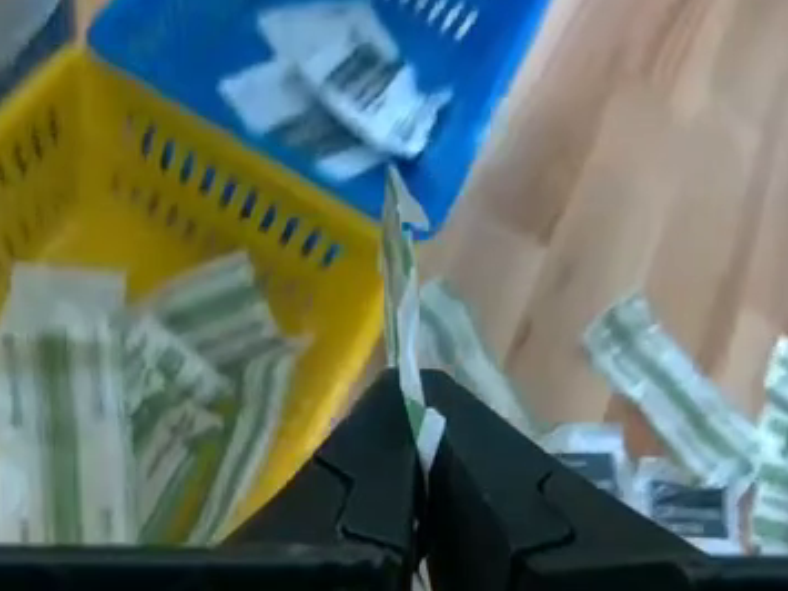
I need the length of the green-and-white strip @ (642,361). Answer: 78 millimetres.
